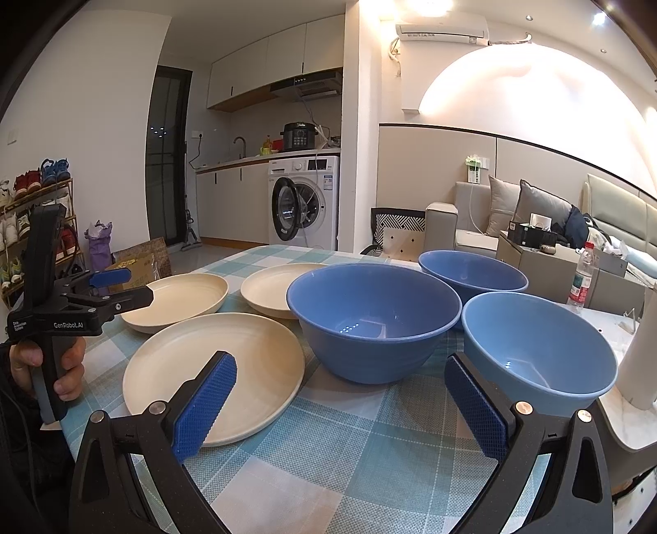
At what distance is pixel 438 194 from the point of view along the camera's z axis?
193.6cm

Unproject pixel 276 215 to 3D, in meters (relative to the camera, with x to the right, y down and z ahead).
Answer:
(-0.499, -0.538, 1.903)

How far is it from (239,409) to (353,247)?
174.6 centimetres

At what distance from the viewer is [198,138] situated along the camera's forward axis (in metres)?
2.205

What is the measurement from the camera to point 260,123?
2355 millimetres

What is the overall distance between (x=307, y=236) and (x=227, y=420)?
1.820m

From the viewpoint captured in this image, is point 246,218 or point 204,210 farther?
point 204,210

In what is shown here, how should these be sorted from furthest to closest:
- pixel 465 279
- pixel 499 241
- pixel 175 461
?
pixel 499 241 → pixel 465 279 → pixel 175 461

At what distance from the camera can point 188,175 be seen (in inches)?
88.76

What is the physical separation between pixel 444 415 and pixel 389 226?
2.136 meters

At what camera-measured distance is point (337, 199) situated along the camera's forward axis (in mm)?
1784

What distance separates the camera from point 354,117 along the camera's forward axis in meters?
1.502

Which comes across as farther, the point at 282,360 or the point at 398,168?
the point at 398,168

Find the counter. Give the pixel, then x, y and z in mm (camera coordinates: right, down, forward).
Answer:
[349,460], at (7, 134, 157)

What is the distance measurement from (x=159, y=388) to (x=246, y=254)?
503 mm

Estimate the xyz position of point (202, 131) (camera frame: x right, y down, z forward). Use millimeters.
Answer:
(-1607, -1780, 2210)

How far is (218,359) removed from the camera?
0.091 metres

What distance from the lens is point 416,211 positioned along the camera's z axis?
2.063 metres
